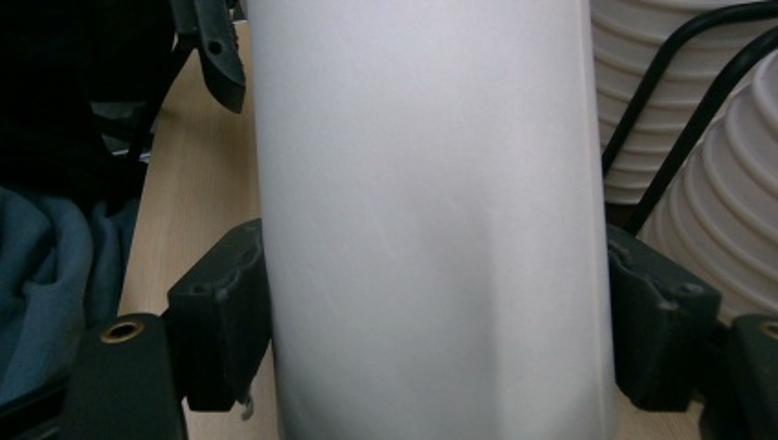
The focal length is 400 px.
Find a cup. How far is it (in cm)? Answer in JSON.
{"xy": [432, 220], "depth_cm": 6.2}
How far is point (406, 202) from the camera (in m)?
0.06
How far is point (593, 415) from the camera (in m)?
0.07
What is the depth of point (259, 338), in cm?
7.7
